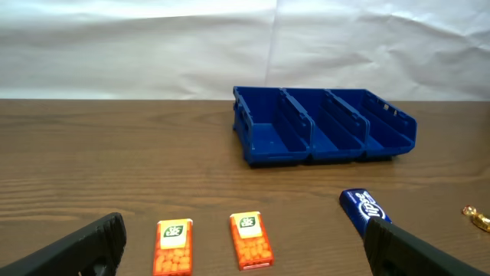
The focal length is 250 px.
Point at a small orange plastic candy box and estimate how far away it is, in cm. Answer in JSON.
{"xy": [172, 263], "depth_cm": 24.2}
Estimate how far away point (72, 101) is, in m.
0.537
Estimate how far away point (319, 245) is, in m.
0.289
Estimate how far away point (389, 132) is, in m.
0.467
